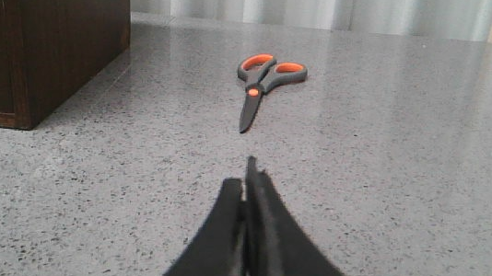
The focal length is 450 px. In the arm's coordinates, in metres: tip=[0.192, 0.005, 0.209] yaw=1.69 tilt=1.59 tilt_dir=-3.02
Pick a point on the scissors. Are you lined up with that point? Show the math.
Scissors: pixel (262, 86)
Spot straight below the gripper: below the image
Offset right in the image ≈ 0.019 m
Offset up in the image ≈ 0.345 m
Image right, in the arm's axes = (cos(yaw), sin(yaw)) = (cos(1.69), sin(1.69)) = (-0.119, 0.993)
Image up, in the arm's axes = (-sin(yaw), cos(yaw)) = (-0.993, -0.119)
Move = offset right * image right + offset up * image up = 0.019 * (-0.119, 0.993) + 0.345 * (-0.993, -0.119) = (-0.345, -0.022) m
Target = tip + move = (0.192, 0.005) + (-0.345, -0.022) = (-0.153, -0.017) m
Distance to move = sqrt((-0.345)^2 + (-0.022)^2) = 0.346 m
Lined up (within 0.02 m)? 0.346 >= 0.02, so no
